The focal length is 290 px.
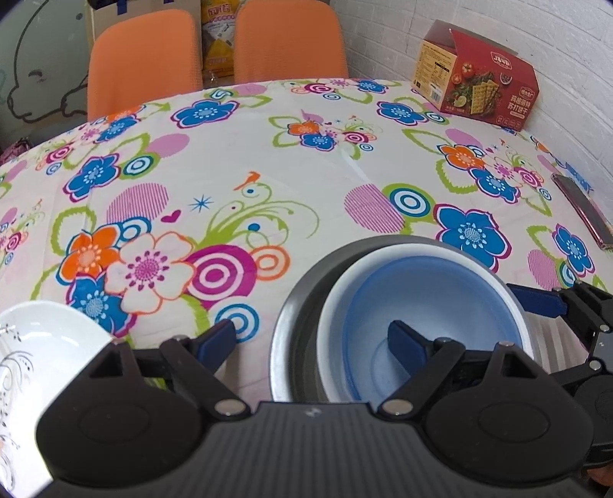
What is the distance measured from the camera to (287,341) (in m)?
0.12

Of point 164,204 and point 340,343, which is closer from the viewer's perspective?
point 340,343

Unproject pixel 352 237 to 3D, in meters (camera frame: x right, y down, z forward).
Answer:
(0.027, -0.013, 0.215)

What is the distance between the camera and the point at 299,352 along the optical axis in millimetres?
116

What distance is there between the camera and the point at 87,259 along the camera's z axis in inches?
6.86

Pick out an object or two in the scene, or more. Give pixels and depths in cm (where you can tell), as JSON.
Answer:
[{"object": "white plate", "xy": [42, 345]}, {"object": "blue bowl", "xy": [422, 306], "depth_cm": 14.9}, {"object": "phone", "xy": [586, 214]}, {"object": "red cracker box", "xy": [479, 88], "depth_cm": 37.3}, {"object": "metal bowl", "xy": [295, 321], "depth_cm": 12.3}]

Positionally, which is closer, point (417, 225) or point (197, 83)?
point (417, 225)

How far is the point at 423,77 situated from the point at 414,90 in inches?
1.45

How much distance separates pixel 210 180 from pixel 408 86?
45.7 centimetres

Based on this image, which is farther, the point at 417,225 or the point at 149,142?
the point at 149,142

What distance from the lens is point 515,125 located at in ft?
1.43

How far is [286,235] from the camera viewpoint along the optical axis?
21.0 cm

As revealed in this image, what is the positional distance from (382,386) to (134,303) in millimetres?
162

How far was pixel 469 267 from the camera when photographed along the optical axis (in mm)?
137

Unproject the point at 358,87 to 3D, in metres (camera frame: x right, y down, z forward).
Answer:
(0.072, -0.291, 0.431)

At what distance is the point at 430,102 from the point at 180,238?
18.43 inches

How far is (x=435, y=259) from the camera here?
138 mm

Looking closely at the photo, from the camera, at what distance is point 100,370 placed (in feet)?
0.22
